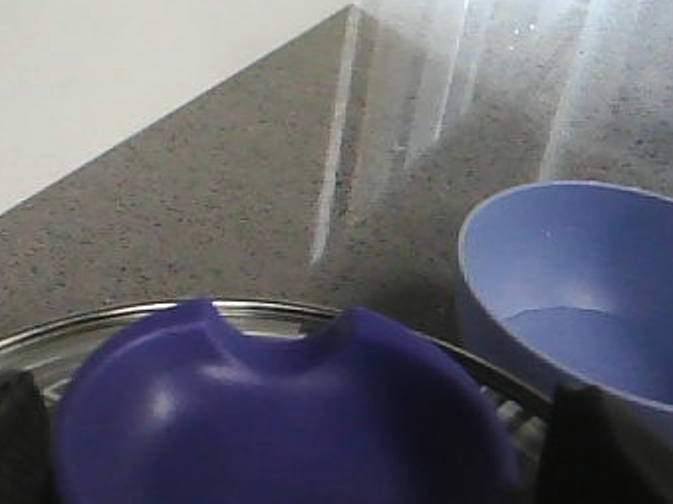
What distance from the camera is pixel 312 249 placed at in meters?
0.493

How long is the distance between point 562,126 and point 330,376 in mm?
538

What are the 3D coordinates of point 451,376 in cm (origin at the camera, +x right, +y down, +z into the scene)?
(1.6, 1.7, 13.5)

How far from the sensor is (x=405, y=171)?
56.8 centimetres

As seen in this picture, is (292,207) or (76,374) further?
(292,207)

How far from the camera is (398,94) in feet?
2.128

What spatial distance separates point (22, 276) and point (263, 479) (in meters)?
0.340

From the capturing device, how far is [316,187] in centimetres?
54.0

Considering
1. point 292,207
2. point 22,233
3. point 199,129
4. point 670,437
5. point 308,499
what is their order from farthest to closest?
1. point 199,129
2. point 292,207
3. point 22,233
4. point 670,437
5. point 308,499

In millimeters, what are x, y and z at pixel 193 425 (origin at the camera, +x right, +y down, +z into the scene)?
(-19, 23, 130)

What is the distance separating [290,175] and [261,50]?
0.156 m

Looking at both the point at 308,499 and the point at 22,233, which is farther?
the point at 22,233

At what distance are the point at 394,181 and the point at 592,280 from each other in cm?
14.2

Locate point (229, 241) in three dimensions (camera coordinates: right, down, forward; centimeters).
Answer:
(-5.3, -0.5, 48.7)

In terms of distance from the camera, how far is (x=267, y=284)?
1.523 feet

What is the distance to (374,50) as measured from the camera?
0.698 metres

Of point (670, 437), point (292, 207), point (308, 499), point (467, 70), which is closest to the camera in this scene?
point (308, 499)

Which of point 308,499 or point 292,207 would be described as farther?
point 292,207

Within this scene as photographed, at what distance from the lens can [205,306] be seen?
0.470 ft

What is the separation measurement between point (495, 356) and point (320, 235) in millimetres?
159

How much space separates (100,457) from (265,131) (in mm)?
471

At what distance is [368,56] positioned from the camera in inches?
27.06

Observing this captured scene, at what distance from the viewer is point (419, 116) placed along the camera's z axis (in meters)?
0.628
